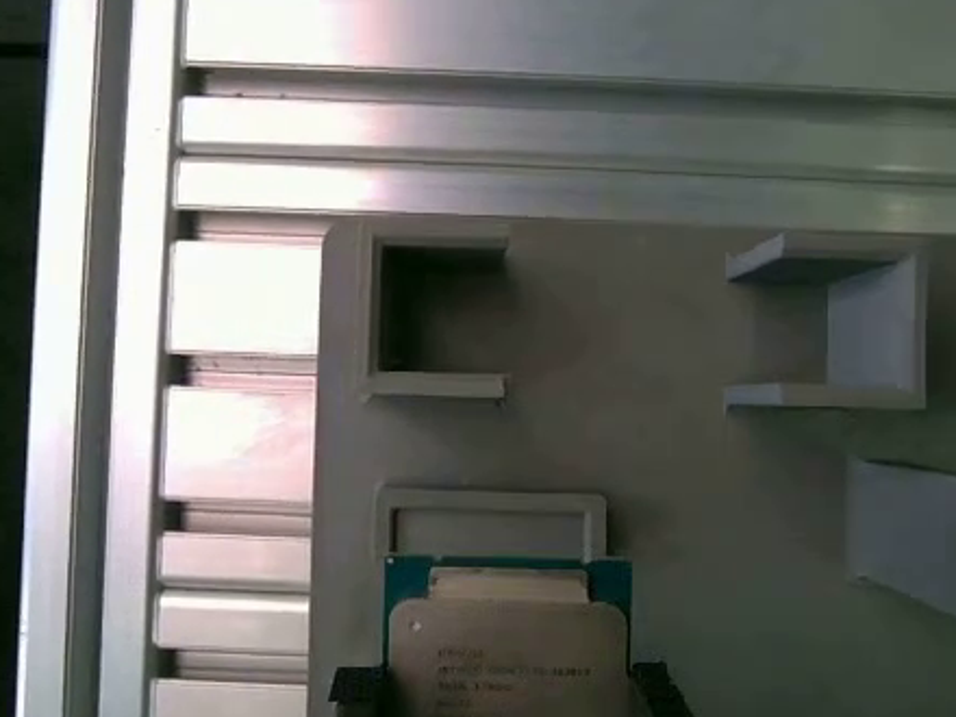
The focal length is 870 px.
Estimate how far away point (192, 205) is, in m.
0.237
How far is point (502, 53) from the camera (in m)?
0.237
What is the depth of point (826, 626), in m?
0.226
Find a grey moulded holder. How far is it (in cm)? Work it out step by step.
Location: (872, 316)
Endpoints: (824, 406), (827, 235)
Apparent size = √((827 − 824)² + (406 − 235)²) = 171 px
Real size ≈ 3.8 cm
Depth = focal length × real size / apparent size = 870 × 3.8 / 171 = 19.3 cm
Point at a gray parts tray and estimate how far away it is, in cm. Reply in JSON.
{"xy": [615, 326], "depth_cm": 22.9}
